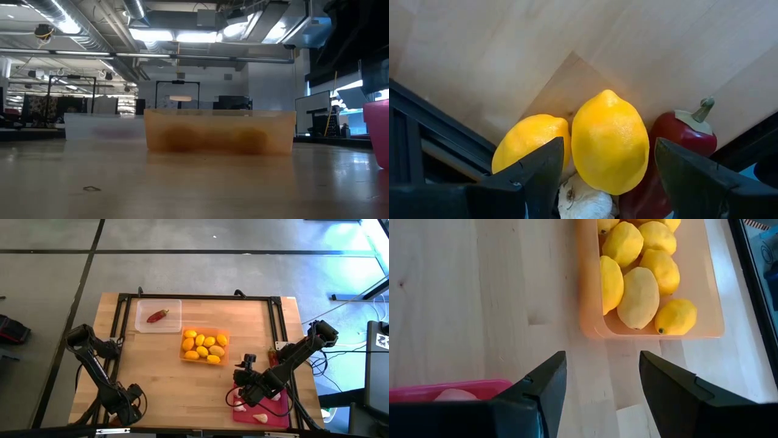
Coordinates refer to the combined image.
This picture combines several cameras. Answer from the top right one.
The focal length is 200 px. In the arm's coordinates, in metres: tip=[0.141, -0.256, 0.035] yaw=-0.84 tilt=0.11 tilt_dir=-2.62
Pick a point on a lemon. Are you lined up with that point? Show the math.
Lemon: pixel (610, 141)
Where the gripper would land: (602, 137)
Error right in the image ≈ 0.005 m
Error up in the image ≈ -0.002 m
Image right, in the arm's axes = (cos(yaw), sin(yaw)) = (cos(-0.84), sin(-0.84)) = (0.667, -0.745)
Image up, in the arm's axes = (-sin(yaw), cos(yaw)) = (0.745, 0.667)
Move = error right · image right + error up · image up = 0.005 · (0.667, -0.745) + (-0.002) · (0.745, 0.667) = (0.002, -0.005) m
Target = tip + move = (0.141, -0.256) + (0.002, -0.005) = (0.143, -0.261) m
Length of the move = √(0.002² + (-0.005)²) = 0.005 m
Lined up (within 0.02 m)? 0.005 < 0.02, so yes
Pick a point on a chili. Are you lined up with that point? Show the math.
Chili: pixel (682, 135)
Where the gripper would land: (602, 137)
Error right in the image ≈ 0.051 m
Error up in the image ≈ -0.003 m
Image right, in the arm's axes = (cos(yaw), sin(yaw)) = (cos(-0.84), sin(-0.84)) = (0.667, -0.745)
Image up, in the arm's axes = (-sin(yaw), cos(yaw)) = (0.745, 0.667)
Move = error right · image right + error up · image up = 0.051 · (0.667, -0.745) + (-0.003) · (0.745, 0.667) = (0.032, -0.040) m
Target = tip + move = (0.141, -0.256) + (0.032, -0.040) = (0.173, -0.296) m
Length of the move = √(0.032² + (-0.040)²) = 0.051 m
Lined up (within 0.02 m)? 0.051 ≥ 0.02, so no
